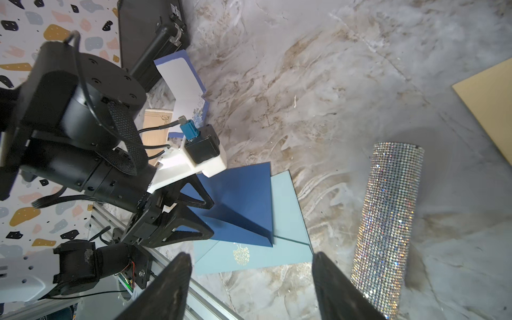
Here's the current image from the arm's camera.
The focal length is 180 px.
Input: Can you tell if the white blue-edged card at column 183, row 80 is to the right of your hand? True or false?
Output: false
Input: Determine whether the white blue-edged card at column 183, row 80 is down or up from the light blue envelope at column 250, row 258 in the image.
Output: up
